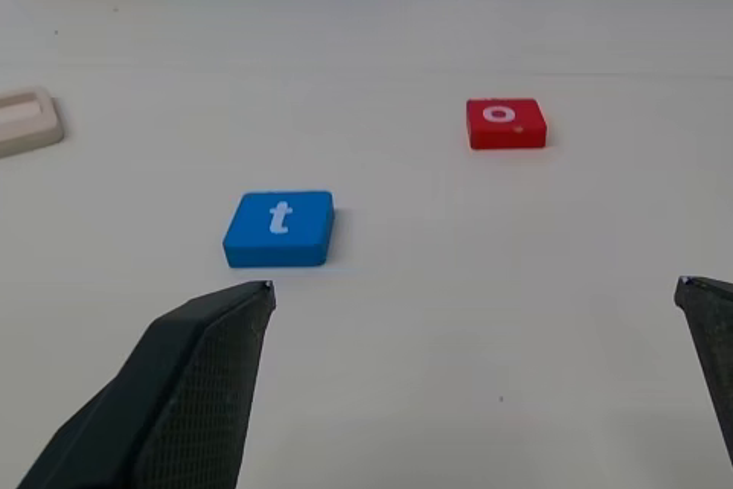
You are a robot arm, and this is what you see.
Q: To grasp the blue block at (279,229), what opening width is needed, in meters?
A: Approx. 0.031 m
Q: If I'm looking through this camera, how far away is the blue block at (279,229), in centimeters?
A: Approx. 18.4 cm
